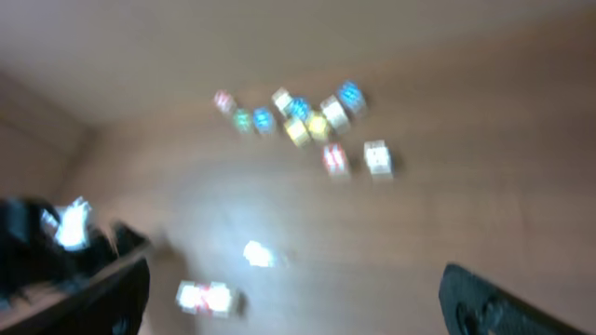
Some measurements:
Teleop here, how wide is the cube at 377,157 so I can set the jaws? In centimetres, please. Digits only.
3.6
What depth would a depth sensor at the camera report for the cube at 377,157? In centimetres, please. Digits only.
44.4
